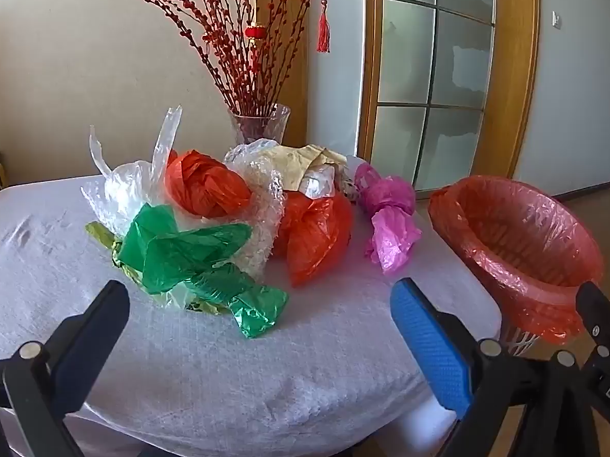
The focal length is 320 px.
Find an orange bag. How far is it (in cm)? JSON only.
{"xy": [202, 186], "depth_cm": 28.6}
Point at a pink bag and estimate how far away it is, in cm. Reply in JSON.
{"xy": [387, 200], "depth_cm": 31.6}
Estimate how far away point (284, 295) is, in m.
0.240
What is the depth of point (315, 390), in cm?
18.4
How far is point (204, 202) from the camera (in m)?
0.283
